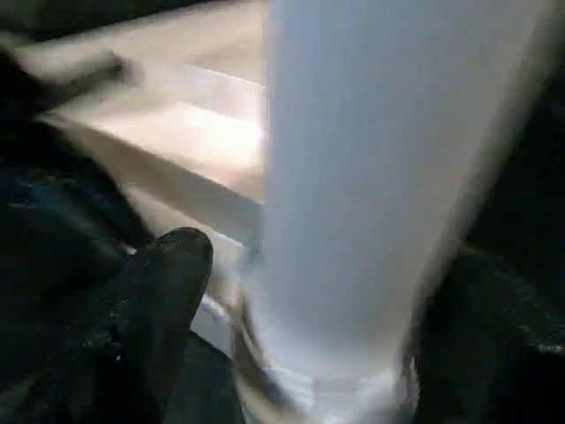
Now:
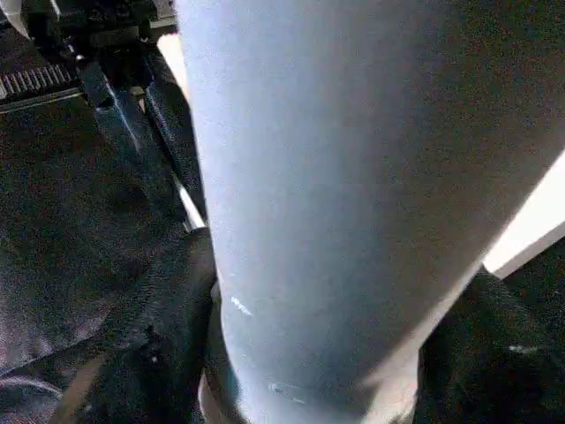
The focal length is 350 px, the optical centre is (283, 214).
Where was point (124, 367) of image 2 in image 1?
on the gripper
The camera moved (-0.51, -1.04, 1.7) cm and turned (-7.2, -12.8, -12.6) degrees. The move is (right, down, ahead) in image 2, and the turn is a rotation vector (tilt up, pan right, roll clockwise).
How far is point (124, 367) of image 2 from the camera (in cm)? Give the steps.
Same point in image 1: it moves with the camera, so can't triangulate
Depth by eye ≈ 6.4 cm
